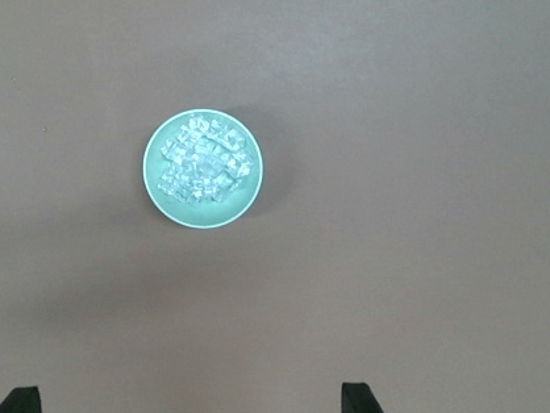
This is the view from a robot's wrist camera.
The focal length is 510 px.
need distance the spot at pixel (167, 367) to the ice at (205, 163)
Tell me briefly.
Looks like 27.9 centimetres.

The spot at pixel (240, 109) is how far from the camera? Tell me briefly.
Depth: 60.4 centimetres.

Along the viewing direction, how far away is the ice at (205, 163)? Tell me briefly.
Somewhere near 58.4 centimetres.

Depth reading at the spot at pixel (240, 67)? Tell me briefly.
59.5 centimetres, roughly.

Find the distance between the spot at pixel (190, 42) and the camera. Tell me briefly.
Depth: 58.7 centimetres.

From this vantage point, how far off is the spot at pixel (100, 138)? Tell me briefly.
I'd say 60.0 centimetres.

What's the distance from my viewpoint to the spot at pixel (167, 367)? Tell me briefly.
65.9 centimetres.

